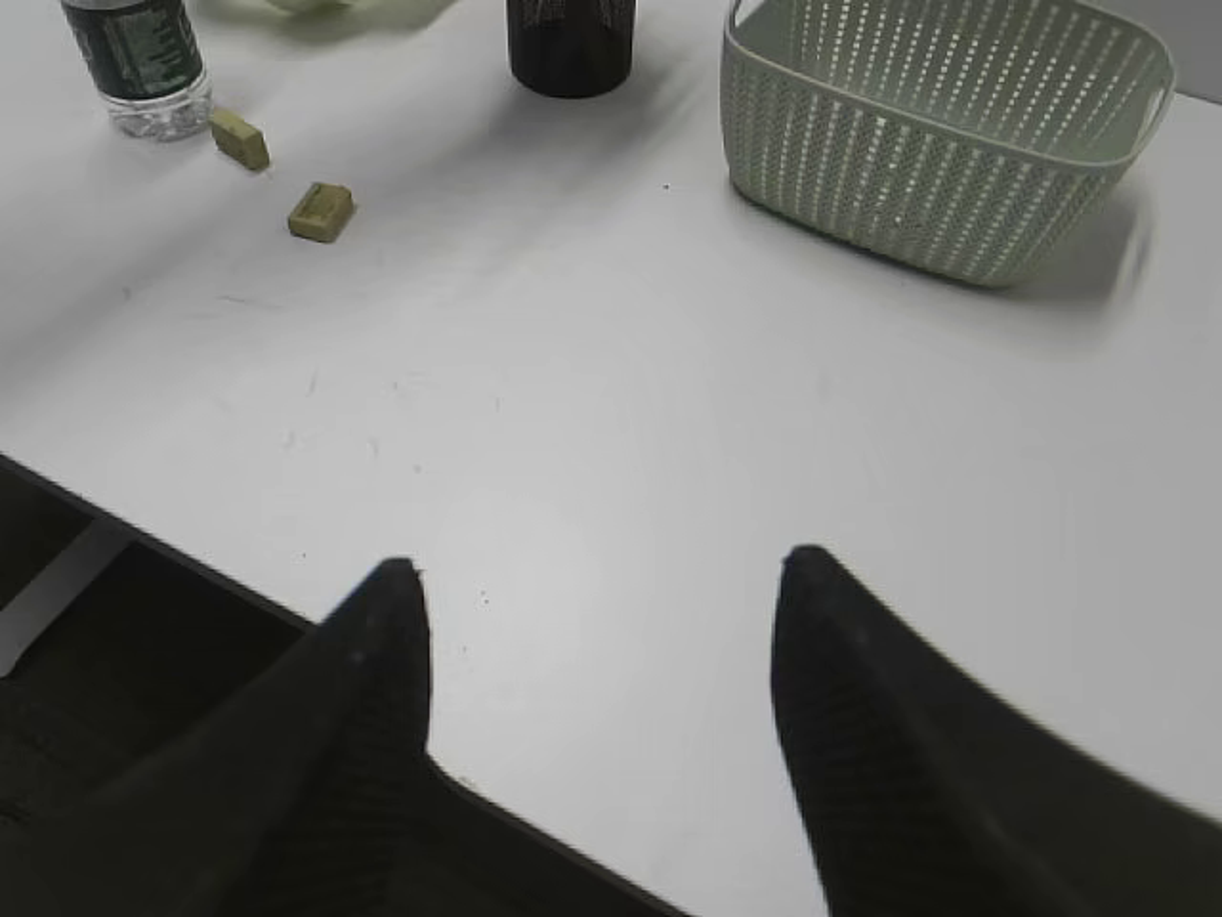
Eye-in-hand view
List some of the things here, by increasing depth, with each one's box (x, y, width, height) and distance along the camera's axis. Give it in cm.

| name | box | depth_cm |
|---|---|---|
| gray plastic basket | [722, 0, 452, 287] | 41.6 |
| small yellow block | [288, 183, 67, 60] | 48.4 |
| clear bottle | [61, 0, 151, 141] | 49.3 |
| small yellow block | [210, 107, 61, 65] | 50.8 |
| black cup | [508, 0, 128, 97] | 55.1 |

